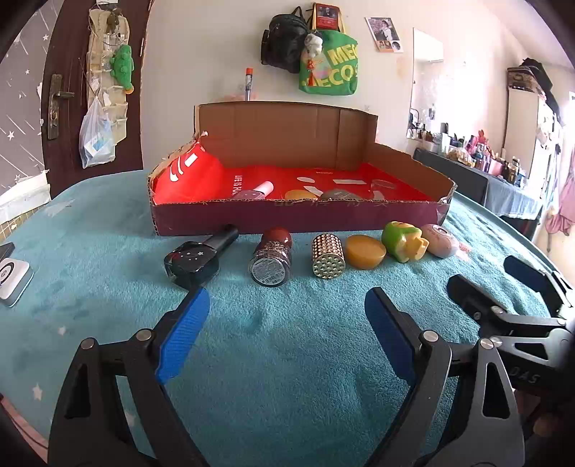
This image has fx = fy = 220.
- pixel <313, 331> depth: 4.9 inches.
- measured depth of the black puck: Not in the image.
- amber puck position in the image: <366, 252>
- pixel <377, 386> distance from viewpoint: 3.5 inches.
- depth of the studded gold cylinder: 6.3 inches.
